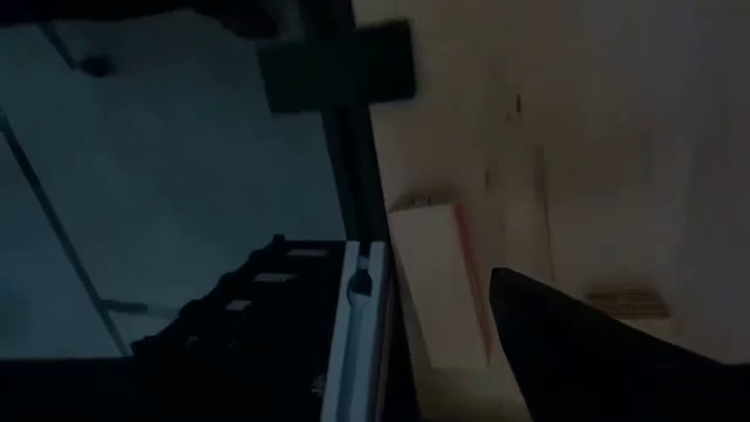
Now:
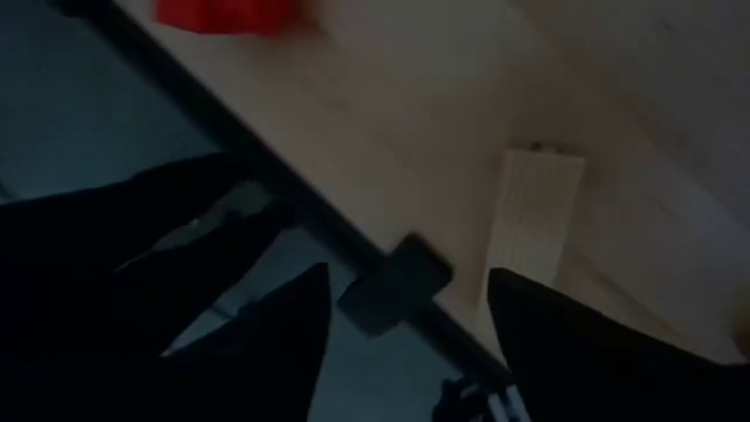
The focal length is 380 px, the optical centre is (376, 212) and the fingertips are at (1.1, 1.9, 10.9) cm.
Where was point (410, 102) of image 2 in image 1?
out of view
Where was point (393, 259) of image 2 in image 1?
[360, 33]
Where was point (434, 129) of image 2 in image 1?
out of view
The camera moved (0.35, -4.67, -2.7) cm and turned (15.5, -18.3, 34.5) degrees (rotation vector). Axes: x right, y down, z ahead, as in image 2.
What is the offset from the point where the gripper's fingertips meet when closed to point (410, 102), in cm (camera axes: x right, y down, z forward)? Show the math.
In image 1: out of view, so can't triangulate
Estimated depth: about 14.0 cm
Right of the camera = (x - centre x) * depth / focal length = (410 - 376) * 14.0 / 380 = 1.3 cm
Down from the camera = (y - centre y) * depth / focal length = (102 - 212) * 14.0 / 380 = -4.1 cm
Offset = (right, down, depth) - fingertips = (1.3, -4.1, 14.0) - (1.1, 1.9, 10.9) = (0.2, -6.0, 3.1) cm
Would closing now pinch that exact spot? no
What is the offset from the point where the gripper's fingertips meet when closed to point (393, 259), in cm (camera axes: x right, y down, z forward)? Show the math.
In image 1: (360, 33)
Lens distortion: small
Corrected for the turn = (360, 33) rotated by (-15.5, 18.3, -34.5) degrees = (410, 144)
Disparity in y = 144 - 259 = -115 px
Pixels from centre = 144 - 212 = -68 px
Depth = (focal length * move down - pixels from centre * move ahead) / disparity = (380 * (-4.67) - (-68) * (-2.7)) / (-115) = (-1774.6 - 183.6) / (-115) = -1958.2 / (-115) = 17.0 cm
Right of the camera = (x - centre x) * depth / focal length = (393 - 376) * 17.0 / 380 = 0.8 cm
Down from the camera = (y - centre y) * depth / focal length = (259 - 212) * 17.0 / 380 = 2.1 cm
Offset = (right, down, depth) - fingertips = (0.8, 2.1, 17.0) - (1.1, 1.9, 10.9) = (-0.3, 0.2, 6.1) cm
Would closing now pinch that exact spot? no
